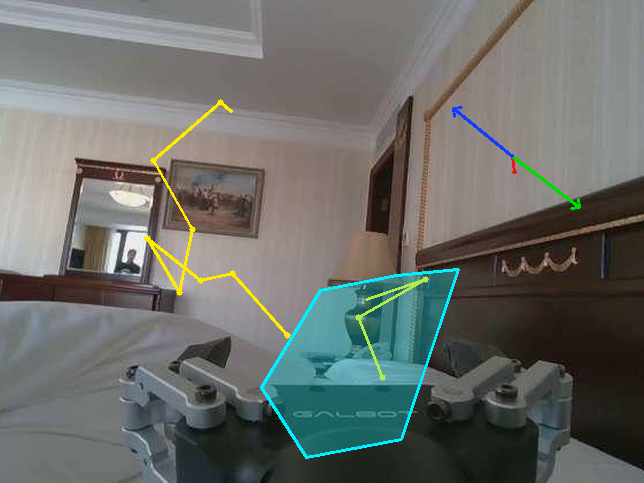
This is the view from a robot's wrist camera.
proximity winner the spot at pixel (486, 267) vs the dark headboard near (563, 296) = the dark headboard near (563, 296)
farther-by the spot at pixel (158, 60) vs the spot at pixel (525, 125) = 5.8 feet
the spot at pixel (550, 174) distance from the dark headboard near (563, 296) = 1.2 feet
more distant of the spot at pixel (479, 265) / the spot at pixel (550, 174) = the spot at pixel (479, 265)
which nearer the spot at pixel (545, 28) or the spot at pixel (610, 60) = the spot at pixel (610, 60)
